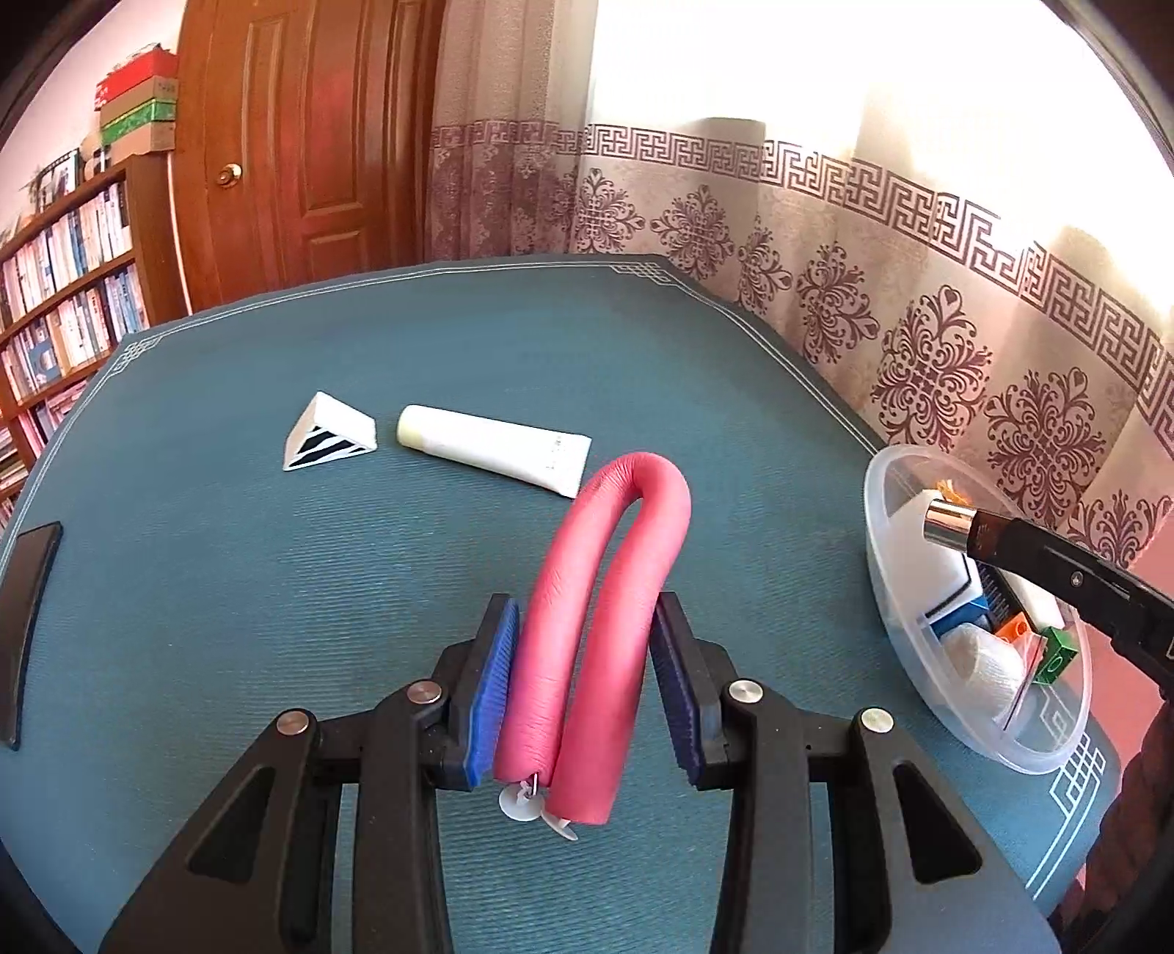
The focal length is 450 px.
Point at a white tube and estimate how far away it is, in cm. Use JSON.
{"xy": [548, 459], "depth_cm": 22.7}
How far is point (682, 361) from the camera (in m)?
0.342
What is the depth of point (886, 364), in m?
0.295
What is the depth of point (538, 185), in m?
0.659
